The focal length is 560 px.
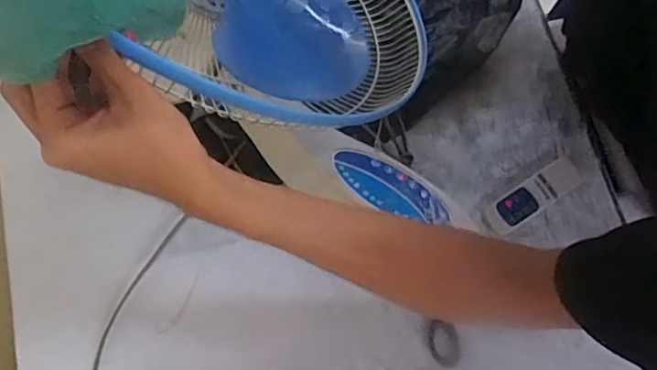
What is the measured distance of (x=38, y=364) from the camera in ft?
1.992

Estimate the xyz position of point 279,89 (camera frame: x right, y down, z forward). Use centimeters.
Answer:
(-4.0, -7.8, 45.5)

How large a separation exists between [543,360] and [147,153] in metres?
0.450

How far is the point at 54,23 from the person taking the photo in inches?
9.54

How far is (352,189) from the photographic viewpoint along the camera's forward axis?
55.7 centimetres

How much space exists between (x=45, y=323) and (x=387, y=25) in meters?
0.516

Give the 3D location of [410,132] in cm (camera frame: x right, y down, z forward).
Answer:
(9.5, -6.1, 64.5)

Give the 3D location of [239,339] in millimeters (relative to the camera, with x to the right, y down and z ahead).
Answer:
(-95, 165, 594)

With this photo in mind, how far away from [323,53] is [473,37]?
238 mm

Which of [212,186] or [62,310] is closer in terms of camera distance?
[212,186]

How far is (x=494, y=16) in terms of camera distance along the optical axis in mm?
658

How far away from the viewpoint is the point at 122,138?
32.7cm

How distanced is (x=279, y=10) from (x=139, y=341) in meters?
0.372

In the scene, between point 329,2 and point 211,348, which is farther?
point 211,348

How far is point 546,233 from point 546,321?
0.246m

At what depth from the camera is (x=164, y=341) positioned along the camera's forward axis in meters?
0.594

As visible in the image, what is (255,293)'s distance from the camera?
60.6 centimetres

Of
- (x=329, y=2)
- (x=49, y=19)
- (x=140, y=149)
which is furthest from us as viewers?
(x=329, y=2)

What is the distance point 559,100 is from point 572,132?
0.041 metres

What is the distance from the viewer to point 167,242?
615mm

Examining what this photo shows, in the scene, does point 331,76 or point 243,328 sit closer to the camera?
point 331,76

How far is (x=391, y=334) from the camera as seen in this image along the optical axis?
598 millimetres

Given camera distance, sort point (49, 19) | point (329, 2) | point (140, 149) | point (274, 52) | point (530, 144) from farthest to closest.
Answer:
point (530, 144) > point (329, 2) > point (274, 52) > point (140, 149) > point (49, 19)
